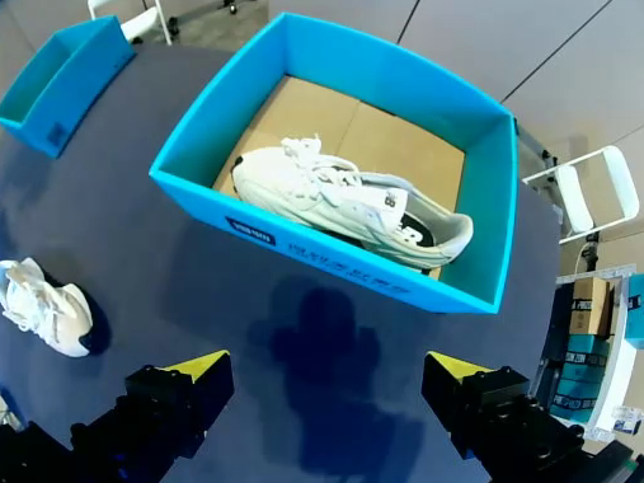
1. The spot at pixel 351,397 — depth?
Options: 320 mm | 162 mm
320 mm
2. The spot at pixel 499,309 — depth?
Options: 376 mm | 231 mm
376 mm
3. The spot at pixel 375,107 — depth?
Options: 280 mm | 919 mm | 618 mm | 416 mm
416 mm
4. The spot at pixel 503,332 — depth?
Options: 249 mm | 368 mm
368 mm
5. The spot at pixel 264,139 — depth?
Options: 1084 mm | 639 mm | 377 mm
377 mm
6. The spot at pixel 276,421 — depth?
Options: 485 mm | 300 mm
300 mm
